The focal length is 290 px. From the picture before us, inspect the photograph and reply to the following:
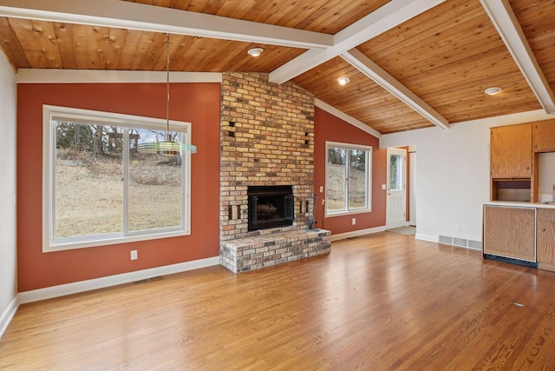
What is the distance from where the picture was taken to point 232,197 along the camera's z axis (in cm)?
441

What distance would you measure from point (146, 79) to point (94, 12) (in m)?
1.48

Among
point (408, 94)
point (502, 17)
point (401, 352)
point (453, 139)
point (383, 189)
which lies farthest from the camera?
point (383, 189)

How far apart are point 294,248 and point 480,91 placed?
3771 mm

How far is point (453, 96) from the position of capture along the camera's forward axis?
4711mm

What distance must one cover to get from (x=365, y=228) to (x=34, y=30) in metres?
6.44

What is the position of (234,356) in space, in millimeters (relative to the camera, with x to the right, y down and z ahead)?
(-321, 1278, 2143)

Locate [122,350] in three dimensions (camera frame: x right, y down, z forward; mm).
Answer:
(-1201, 1278, 2223)

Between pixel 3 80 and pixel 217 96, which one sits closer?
pixel 3 80

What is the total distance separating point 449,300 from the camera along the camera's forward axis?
10.2 ft

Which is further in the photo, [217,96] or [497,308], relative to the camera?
[217,96]

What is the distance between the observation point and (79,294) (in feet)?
10.8

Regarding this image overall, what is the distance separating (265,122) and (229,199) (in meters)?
1.42

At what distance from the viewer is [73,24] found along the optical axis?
8.00ft

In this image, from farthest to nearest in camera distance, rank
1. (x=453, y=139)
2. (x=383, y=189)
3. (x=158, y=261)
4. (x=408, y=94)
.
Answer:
(x=383, y=189) > (x=453, y=139) > (x=408, y=94) > (x=158, y=261)

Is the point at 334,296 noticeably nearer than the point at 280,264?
Yes

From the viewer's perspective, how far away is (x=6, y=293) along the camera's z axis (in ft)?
8.69

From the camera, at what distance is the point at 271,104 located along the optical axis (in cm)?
482

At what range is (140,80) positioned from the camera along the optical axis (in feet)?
12.1

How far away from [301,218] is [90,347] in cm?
357

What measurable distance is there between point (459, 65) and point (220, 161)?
3.57 meters

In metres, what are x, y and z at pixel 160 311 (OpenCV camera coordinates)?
(-1.17, 1.26, 2.87)

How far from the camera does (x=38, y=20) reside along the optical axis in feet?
7.45
